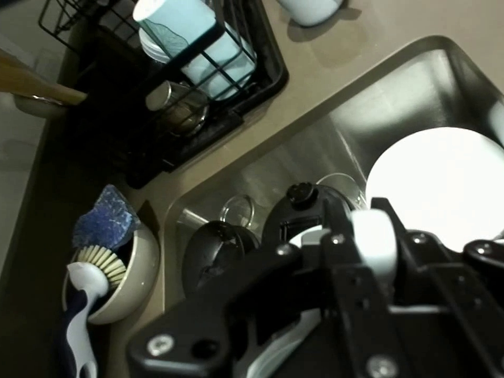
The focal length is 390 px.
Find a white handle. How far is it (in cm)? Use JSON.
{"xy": [374, 242], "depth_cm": 13.4}
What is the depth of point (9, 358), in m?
0.416
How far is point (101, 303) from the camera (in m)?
0.430
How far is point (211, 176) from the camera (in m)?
0.485
